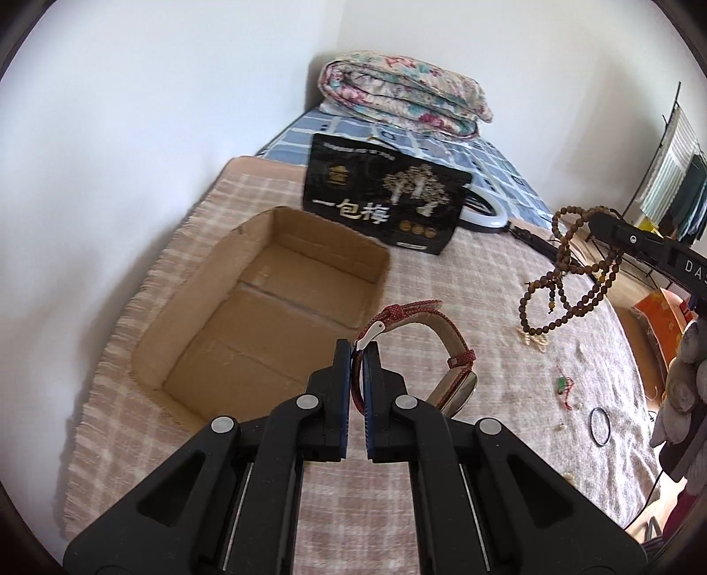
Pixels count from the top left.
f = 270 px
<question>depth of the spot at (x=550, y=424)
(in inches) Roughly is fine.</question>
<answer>Estimated at 10 inches.</answer>
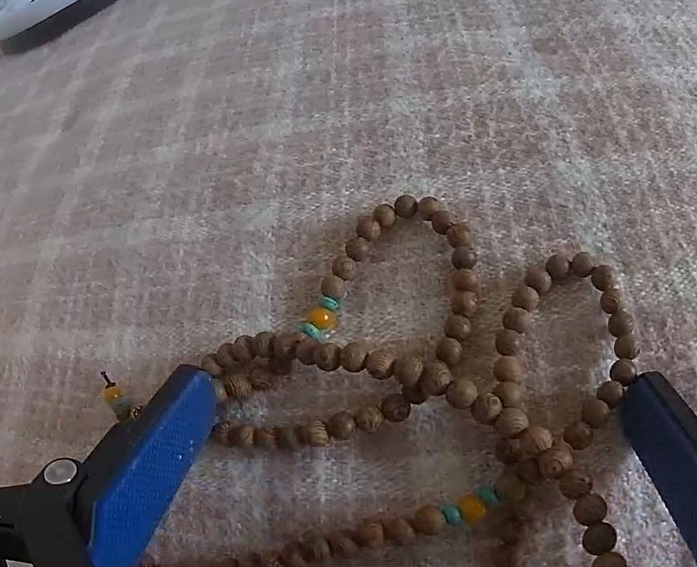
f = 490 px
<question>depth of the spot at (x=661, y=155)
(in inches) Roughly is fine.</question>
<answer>Estimated at 5 inches.</answer>
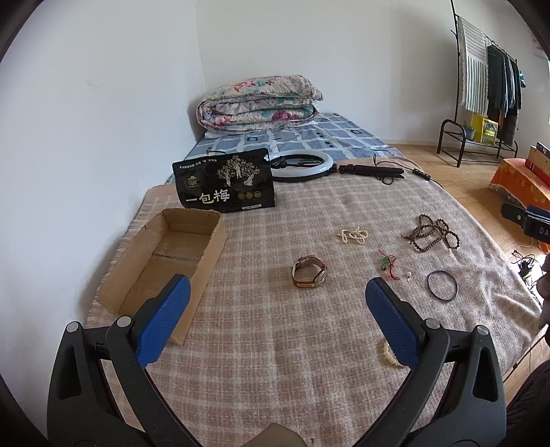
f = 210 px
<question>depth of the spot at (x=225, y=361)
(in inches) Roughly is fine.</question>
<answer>Estimated at 9 inches.</answer>
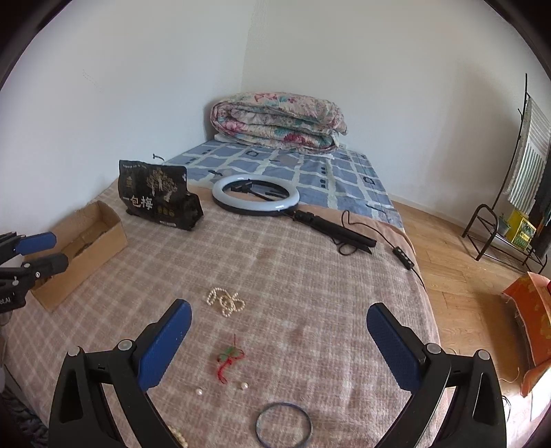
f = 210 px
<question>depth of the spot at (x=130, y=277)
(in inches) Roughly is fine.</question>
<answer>Estimated at 13 inches.</answer>
